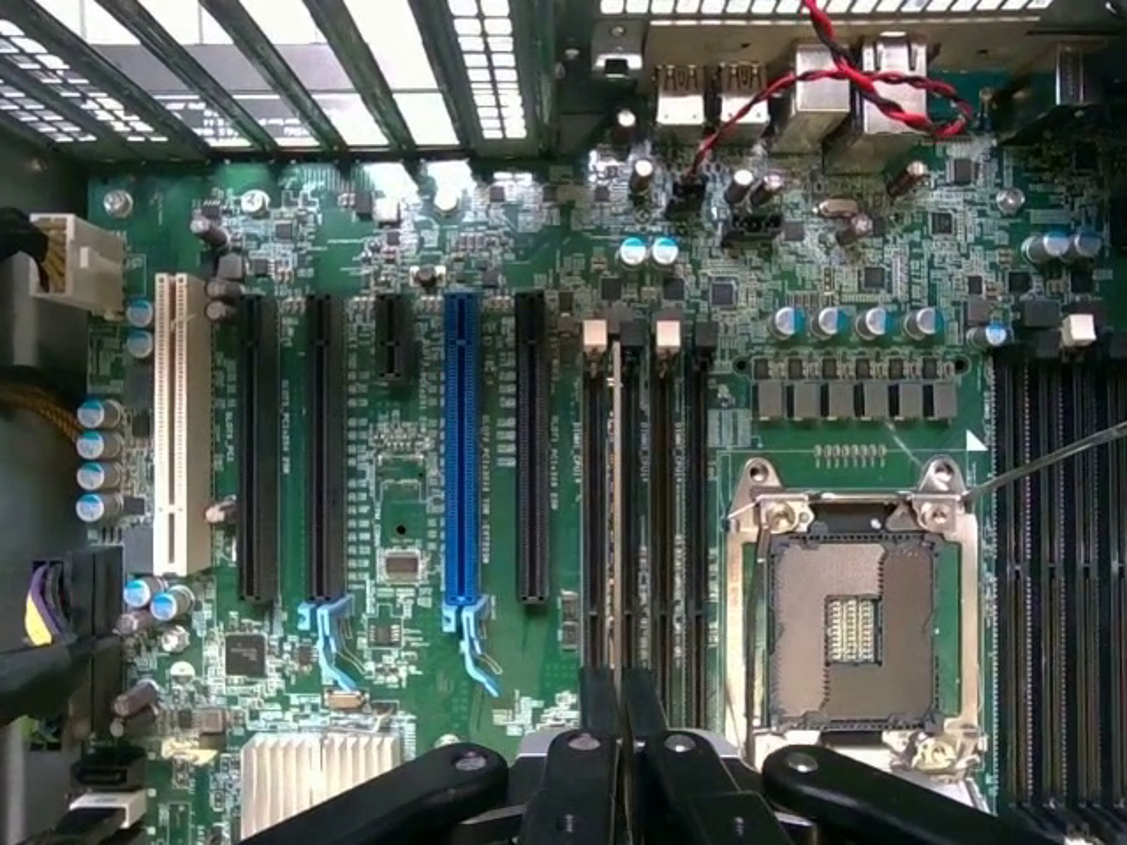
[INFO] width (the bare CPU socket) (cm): 4.8
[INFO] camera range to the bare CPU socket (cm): 20.6
